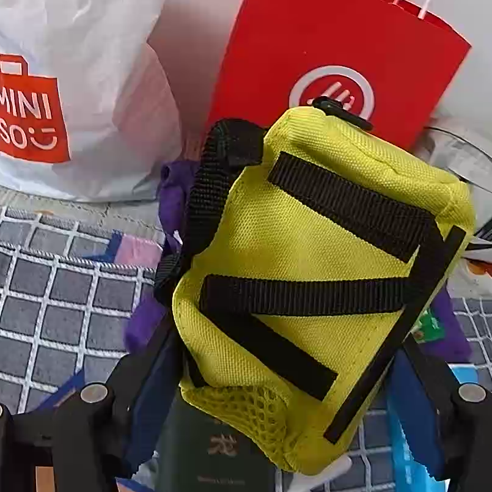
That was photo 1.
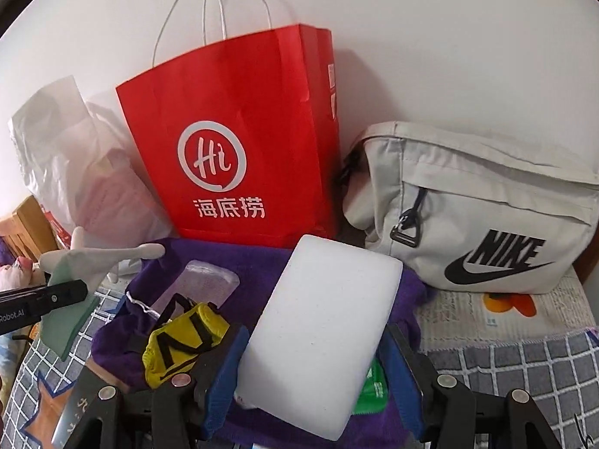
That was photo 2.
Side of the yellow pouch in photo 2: left.
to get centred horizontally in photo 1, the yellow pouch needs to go left.
